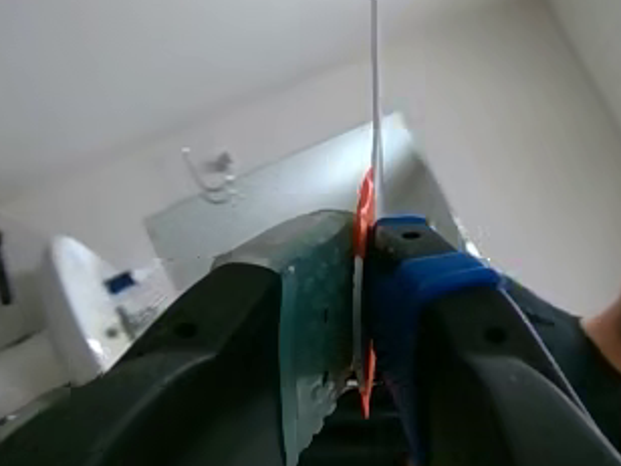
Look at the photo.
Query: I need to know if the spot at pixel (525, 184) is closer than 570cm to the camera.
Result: Yep.
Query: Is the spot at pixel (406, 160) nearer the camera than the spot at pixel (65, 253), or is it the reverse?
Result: The spot at pixel (65, 253).
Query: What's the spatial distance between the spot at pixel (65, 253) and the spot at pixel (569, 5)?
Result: Roughly 165cm.
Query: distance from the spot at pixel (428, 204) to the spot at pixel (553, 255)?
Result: Roughly 44cm.
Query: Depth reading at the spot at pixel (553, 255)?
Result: Roughly 241cm.
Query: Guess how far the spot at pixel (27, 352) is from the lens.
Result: Roughly 225cm.
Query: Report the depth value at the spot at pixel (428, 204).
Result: Roughly 256cm.
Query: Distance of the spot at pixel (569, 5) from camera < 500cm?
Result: Yep.
